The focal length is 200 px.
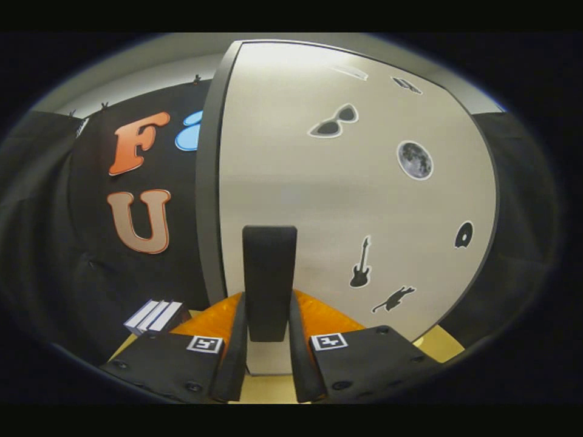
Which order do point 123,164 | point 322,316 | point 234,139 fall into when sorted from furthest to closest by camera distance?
point 123,164
point 234,139
point 322,316

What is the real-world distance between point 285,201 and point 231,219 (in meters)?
0.04

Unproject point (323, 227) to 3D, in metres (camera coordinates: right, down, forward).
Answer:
(0.024, 0.008, 0.145)

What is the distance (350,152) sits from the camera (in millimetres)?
134

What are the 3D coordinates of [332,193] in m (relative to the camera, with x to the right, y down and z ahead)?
(0.030, -0.021, 0.140)

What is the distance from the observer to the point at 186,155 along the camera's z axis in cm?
57.8

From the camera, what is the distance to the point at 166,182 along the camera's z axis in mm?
565

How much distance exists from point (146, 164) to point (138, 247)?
0.36 m

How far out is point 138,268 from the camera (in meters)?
0.60

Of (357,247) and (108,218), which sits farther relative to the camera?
(108,218)

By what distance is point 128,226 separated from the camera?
556 millimetres

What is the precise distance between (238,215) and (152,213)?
61.0 cm

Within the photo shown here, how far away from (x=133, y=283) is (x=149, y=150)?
632 mm

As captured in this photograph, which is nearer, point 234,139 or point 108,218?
point 234,139

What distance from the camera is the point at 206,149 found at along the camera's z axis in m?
0.14

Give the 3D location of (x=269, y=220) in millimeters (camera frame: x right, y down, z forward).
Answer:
(-16, 2, 142)

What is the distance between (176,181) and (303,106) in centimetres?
59.4

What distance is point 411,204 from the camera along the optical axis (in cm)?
14.6

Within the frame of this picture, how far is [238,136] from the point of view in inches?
5.10

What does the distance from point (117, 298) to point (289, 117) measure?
1.06 m

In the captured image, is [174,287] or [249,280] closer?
[249,280]

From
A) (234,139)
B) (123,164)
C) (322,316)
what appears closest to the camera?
(322,316)

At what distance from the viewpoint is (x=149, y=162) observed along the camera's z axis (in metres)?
0.55
